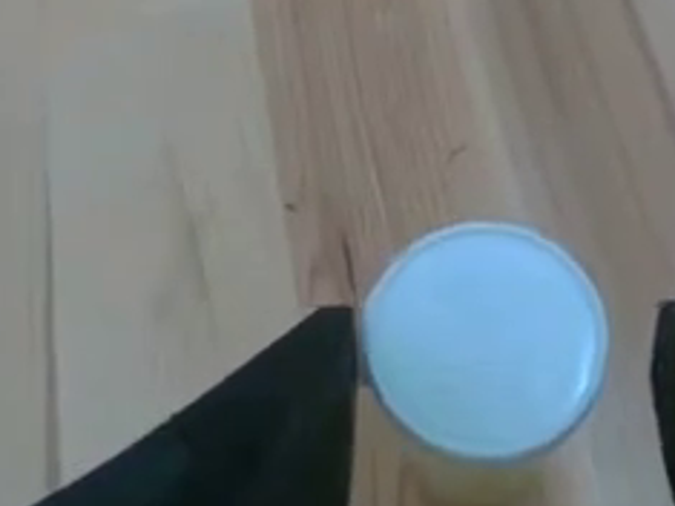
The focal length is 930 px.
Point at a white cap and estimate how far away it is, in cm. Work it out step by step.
Location: (481, 326)
Edges: (399, 255), (572, 427)
Apparent size = sqrt((572 - 399)^2 + (427 - 255)^2) = 244 px
Real size: about 2.6 cm
Depth = focal length * real size / apparent size = 930 * 2.6 / 244 = 9.9 cm
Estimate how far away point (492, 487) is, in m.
0.151
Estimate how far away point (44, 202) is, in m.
0.178
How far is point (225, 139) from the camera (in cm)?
18.2
